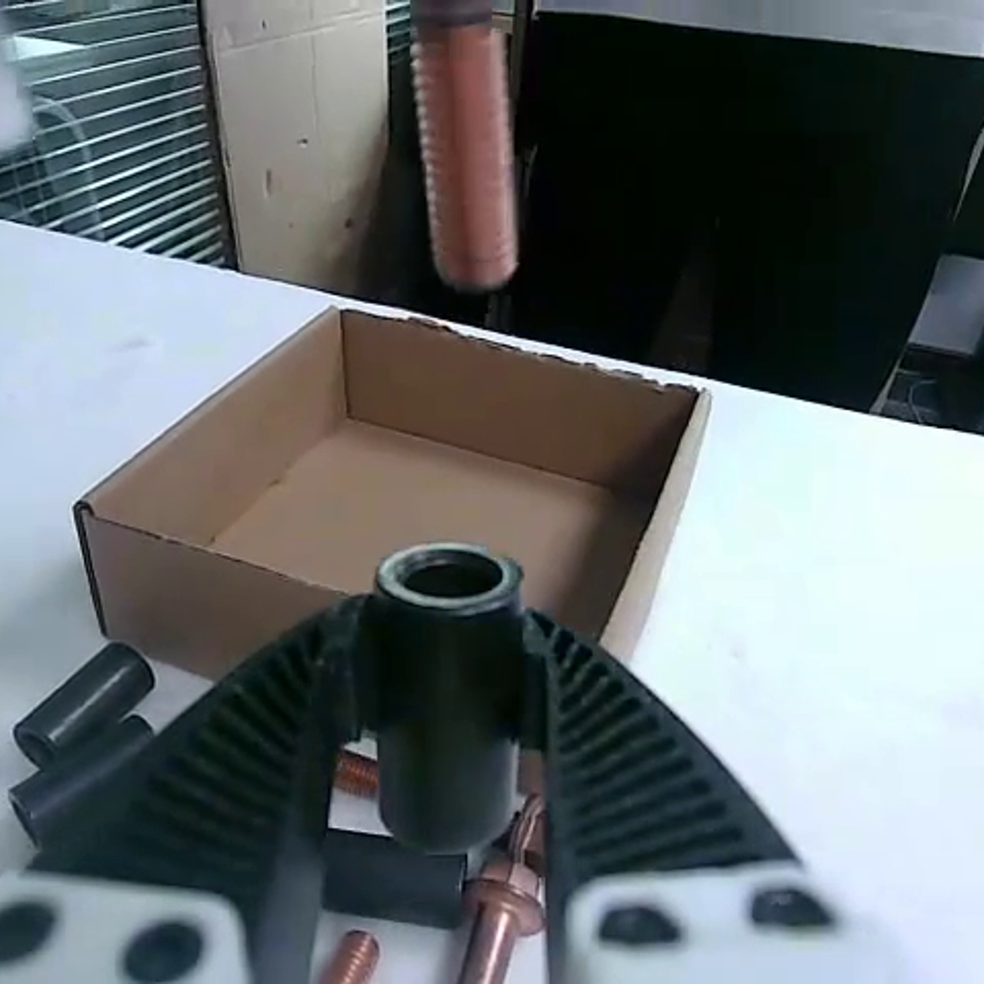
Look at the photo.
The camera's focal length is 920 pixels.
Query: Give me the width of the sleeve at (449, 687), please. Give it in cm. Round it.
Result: Probably around 2 cm.
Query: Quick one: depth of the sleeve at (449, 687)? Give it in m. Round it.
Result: The sleeve at (449, 687) sits about 0.12 m away.
